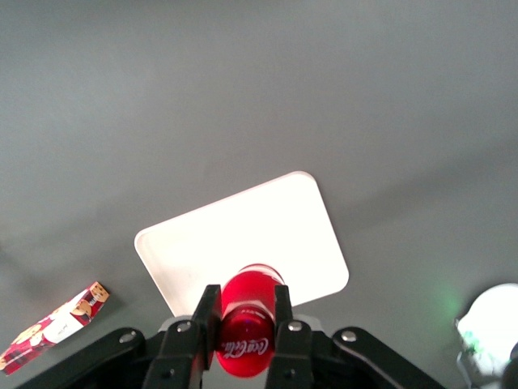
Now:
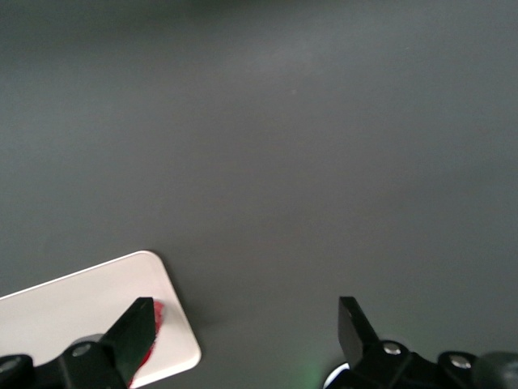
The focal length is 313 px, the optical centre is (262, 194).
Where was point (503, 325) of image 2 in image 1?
out of view
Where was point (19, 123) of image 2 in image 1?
[181, 52]
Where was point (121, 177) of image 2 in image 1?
[277, 102]
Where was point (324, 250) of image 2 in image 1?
[480, 174]
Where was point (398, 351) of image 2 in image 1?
on the gripper
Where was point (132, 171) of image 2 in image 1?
[287, 95]
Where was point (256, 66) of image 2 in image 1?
out of view
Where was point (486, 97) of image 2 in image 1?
out of view
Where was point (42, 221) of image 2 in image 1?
[201, 151]
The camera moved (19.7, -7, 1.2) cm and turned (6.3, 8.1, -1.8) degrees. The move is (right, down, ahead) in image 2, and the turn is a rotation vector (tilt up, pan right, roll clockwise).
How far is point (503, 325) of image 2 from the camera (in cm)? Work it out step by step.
Same point in image 1: out of view, so can't triangulate
Depth by eye ≈ 70.7 cm
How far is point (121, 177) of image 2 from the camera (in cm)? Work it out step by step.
Same point in image 1: (277, 102)
Lens distortion: small
Corrected for the turn = (277, 102) rotated by (-6.3, -8.1, 1.8) degrees = (235, 138)
Shift in x = 235 - 121 = 114 px
Pixels from centre = 235 - 262 = -27 px
Depth = (focal length * move right - pixels from centre * move ahead) / shift = (313 * 19.7 - (-27) * 1.2) / 114 = (6166.1 - (-32.4)) / 114 = 6198.5 / 114 = 54.4 cm
